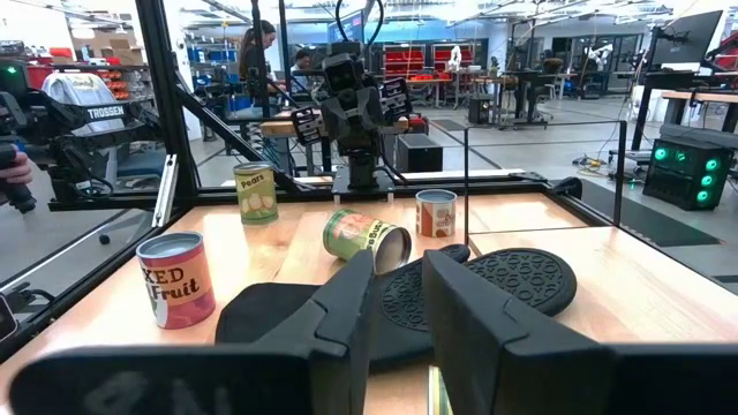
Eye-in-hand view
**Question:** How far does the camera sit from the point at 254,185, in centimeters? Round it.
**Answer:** About 64 centimeters

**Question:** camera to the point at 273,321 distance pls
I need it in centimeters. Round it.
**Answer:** About 36 centimeters

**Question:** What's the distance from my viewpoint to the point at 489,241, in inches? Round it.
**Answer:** About 19 inches

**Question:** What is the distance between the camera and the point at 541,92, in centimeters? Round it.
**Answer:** About 521 centimeters

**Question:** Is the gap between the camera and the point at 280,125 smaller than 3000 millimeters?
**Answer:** Yes

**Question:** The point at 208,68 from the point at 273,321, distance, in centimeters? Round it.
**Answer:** About 471 centimeters

